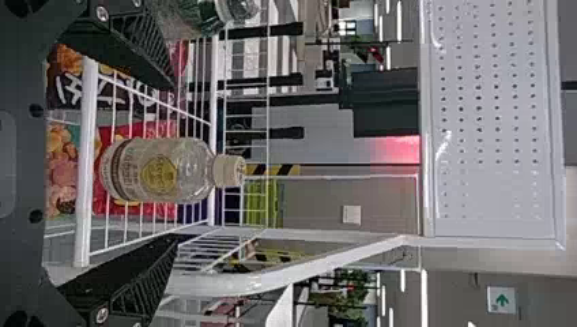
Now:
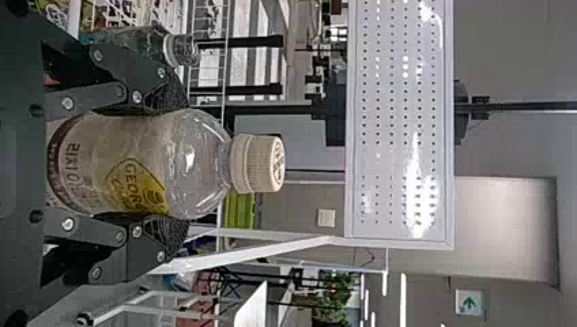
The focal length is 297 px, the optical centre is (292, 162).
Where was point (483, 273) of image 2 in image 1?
[523, 269]
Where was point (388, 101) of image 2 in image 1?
[472, 71]
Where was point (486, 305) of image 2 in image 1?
[521, 303]
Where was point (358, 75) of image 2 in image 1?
[433, 41]
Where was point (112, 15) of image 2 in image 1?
out of view
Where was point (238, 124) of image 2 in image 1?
[256, 118]
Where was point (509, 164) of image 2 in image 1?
hidden
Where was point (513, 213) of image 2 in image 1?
hidden
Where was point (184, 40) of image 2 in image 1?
out of view
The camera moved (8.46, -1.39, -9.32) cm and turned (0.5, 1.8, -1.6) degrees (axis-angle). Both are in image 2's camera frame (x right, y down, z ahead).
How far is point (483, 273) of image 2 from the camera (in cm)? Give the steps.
Same point in image 1: (523, 269)
Lens distortion: small
Without the rotation = (523, 269) rotated by (-0.5, -1.8, 1.6) degrees = (506, 276)
Disparity in x = 506 − 483 = 23 px
Pixels from centre = 506 − 292 = 214 px
Depth = (focal length × move right − pixels from centre × move ahead) / disparity = (297 × 8.46 − 214 × (-9.32)) / 23 = (2512.62 − (-1994.48)) / 23 = 4507.1 / 23 = 196.0 cm
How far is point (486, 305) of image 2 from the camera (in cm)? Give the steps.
Same point in image 1: (521, 303)
Lens distortion: small
Without the rotation = (521, 303) rotated by (-0.5, -1.8, 1.6) degrees = (503, 309)
Disparity in x = 503 − 486 = 17 px
Pixels from centre = 503 − 292 = 211 px
Depth = (focal length × move right − pixels from centre × move ahead) / disparity = (297 × 8.46 − 211 × (-9.32)) / 17 = (2512.62 − (-1966.52)) / 17 = 4479.14 / 17 = 263.5 cm
